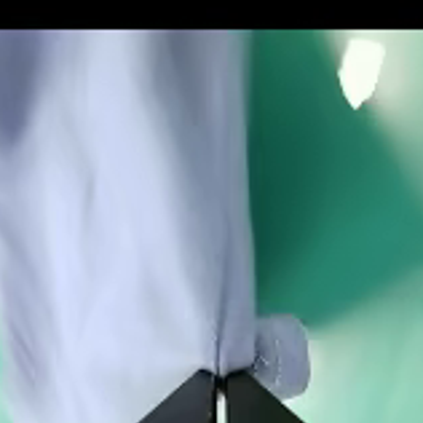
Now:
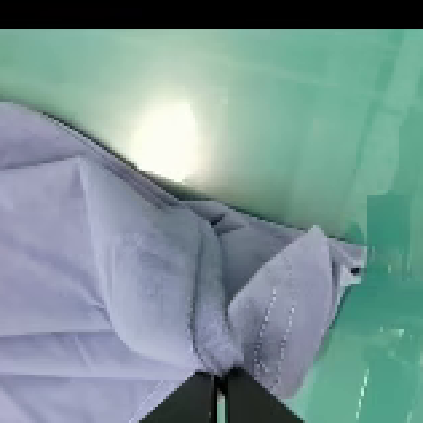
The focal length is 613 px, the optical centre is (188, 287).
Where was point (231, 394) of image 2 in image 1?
on the gripper
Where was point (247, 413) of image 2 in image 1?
on the gripper
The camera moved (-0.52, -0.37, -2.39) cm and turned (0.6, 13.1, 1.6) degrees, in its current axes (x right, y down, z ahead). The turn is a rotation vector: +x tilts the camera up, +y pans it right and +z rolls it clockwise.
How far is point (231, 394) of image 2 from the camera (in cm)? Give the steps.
Same point in image 1: it moves with the camera, so can't triangulate
Depth by eye ~ 14.5 cm
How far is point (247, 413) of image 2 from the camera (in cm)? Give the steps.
Same point in image 1: it moves with the camera, so can't triangulate
Depth by eye ~ 13.4 cm
